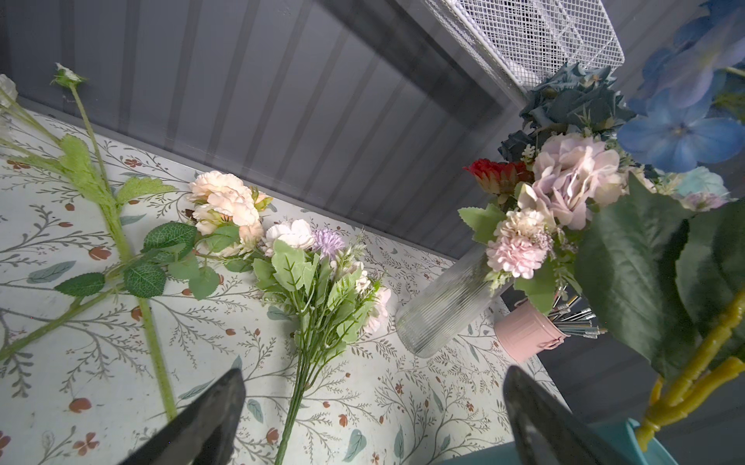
Which half of the photo should I crop off to remove the bouquet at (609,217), right or left?
(A) left
(B) right
-> (B) right
Relative to the bouquet, does the white-bloomed flower at (293,233) belong to the foreground or the background of the shot?
(A) the foreground
(B) the background
-> (B) the background
Would 'it's to the left of the bouquet' be a correct hint for locating the green stem at (76,309) in this photo?
(A) yes
(B) no
-> (A) yes
Would the yellow-green flower stem at (679,407) appear on the left or right if this photo were shown unmirrored?
(A) left
(B) right
-> (B) right
When passing the green stem at (76,309) over to the yellow-green flower stem at (679,407), does the object travel leftward in the photo?
(A) yes
(B) no
-> (B) no
